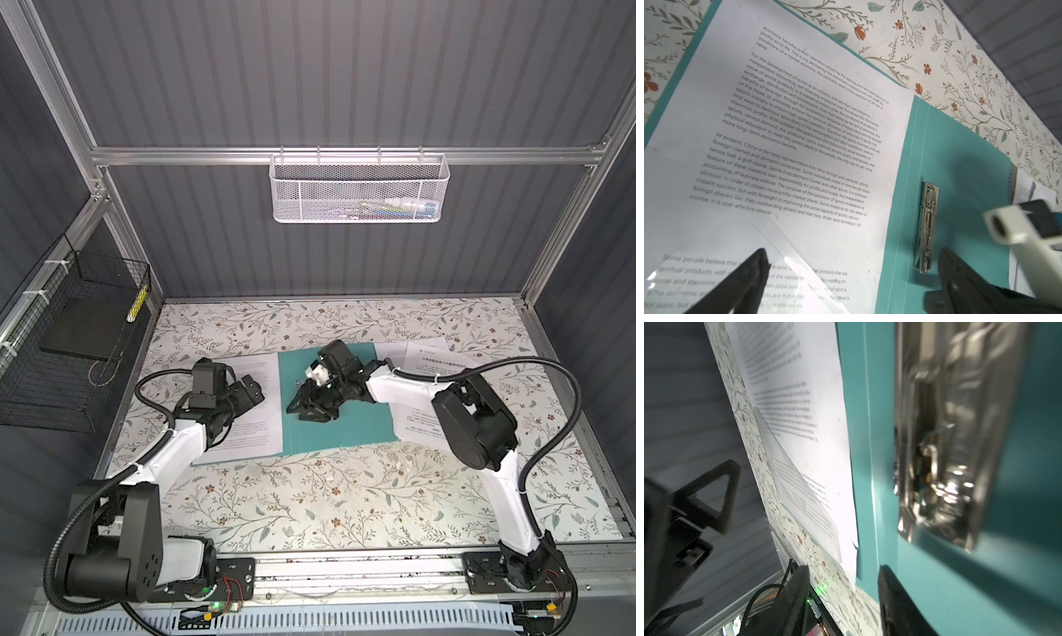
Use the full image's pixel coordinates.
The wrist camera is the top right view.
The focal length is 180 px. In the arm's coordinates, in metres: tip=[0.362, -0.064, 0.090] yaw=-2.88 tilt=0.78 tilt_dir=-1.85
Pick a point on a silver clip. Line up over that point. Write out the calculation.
Silver clip: pixel (926, 225)
Where the gripper would land: (812, 232)
Gap right in the picture ~ 0.143 m
Gap up in the picture ~ -0.006 m (measured in the arm's xy plane; from this camera angle, the point appears above the landing spot)
Picture right, in the arm's axes = (cos(yaw), sin(yaw)) = (cos(-2.88), sin(-2.88)) = (-0.966, -0.259)
Picture up, in the arm's axes = (-sin(yaw), cos(yaw)) = (0.259, -0.966)
Move = gap right * picture right + gap up * picture up = 0.143 * (-0.966, -0.259) + (-0.006) * (0.259, -0.966) = (-0.140, -0.031) m
New position = tip + move = (0.362, -0.064) + (-0.140, -0.031) = (0.222, -0.095) m
Length of the move = sqrt((-0.140)**2 + (-0.031)**2) = 0.143 m
Lined up before moving (within 0.02 m)? 0.143 >= 0.02, so no
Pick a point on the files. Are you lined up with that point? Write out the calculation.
Files: pixel (804, 136)
Where the gripper would land: (812, 232)
Gap right in the picture ~ -0.011 m
Gap up in the picture ~ 0.083 m
Picture right, in the arm's axes = (cos(yaw), sin(yaw)) = (cos(-2.88), sin(-2.88)) = (-0.966, -0.259)
Picture up, in the arm's axes = (-sin(yaw), cos(yaw)) = (0.259, -0.966)
Move = gap right * picture right + gap up * picture up = -0.011 * (-0.966, -0.259) + 0.083 * (0.259, -0.966) = (0.032, -0.077) m
New position = tip + move = (0.362, -0.064) + (0.032, -0.077) = (0.394, -0.141) m
Length of the move = sqrt(0.032**2 + (-0.077)**2) = 0.083 m
Lined up (within 0.02 m)? 0.083 >= 0.02, so no
